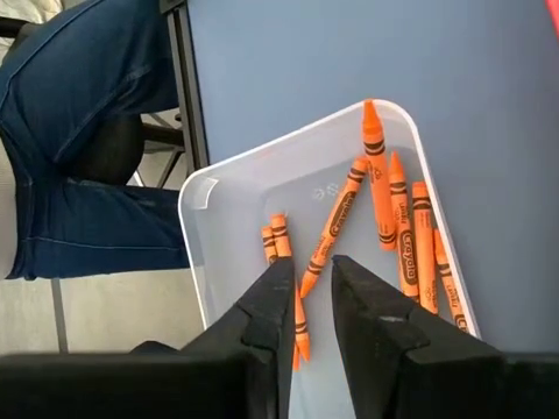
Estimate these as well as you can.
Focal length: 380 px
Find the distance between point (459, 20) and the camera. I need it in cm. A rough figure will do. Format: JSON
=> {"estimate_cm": 19}
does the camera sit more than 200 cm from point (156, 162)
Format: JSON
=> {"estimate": false}
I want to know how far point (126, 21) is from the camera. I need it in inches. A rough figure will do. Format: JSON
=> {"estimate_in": 22}
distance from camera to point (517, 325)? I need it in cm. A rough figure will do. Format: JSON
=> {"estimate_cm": 19}
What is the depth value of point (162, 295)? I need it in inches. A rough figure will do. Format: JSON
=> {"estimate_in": 55}
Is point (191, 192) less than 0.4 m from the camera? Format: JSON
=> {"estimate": true}
